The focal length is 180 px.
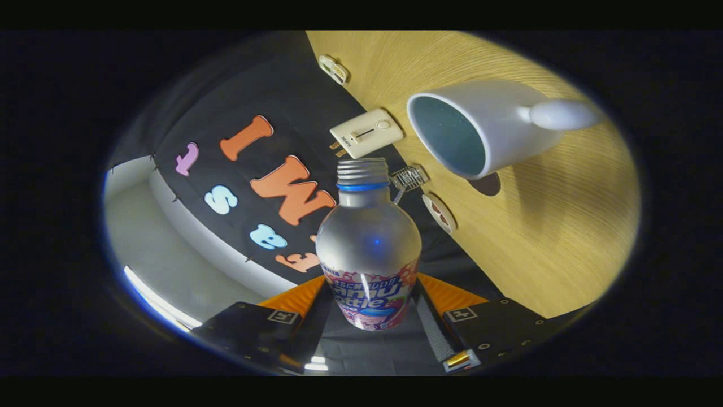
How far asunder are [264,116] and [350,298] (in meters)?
0.86

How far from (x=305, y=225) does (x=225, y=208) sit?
505 mm

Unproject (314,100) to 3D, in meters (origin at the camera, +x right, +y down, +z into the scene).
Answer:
(-0.217, -0.536, 0.632)

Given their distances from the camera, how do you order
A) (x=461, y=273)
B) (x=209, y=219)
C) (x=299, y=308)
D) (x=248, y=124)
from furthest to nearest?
(x=461, y=273) > (x=209, y=219) > (x=248, y=124) > (x=299, y=308)

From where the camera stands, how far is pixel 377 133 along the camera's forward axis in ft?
1.43

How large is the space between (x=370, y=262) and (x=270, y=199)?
941 millimetres

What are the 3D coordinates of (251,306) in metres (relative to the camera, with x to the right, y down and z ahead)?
(-0.064, 0.061, 0.075)

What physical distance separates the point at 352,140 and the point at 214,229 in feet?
3.63

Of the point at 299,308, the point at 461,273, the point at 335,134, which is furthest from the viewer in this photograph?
the point at 461,273

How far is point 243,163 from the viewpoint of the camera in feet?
2.37

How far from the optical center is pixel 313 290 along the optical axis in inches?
4.45

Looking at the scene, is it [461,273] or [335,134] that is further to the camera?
[461,273]

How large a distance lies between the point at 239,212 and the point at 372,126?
0.90m

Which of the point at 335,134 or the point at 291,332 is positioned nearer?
the point at 291,332

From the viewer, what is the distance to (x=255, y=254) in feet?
3.61

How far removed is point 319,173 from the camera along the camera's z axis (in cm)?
85.8

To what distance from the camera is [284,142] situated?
0.72m

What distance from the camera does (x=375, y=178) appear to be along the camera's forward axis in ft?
0.32

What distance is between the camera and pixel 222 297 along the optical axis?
1156 mm

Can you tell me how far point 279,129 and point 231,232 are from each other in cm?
78.2

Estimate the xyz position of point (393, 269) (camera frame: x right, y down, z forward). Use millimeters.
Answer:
(15, 37, 97)

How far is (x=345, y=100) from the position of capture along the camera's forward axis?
65.7cm

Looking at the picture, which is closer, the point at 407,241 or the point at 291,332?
the point at 291,332
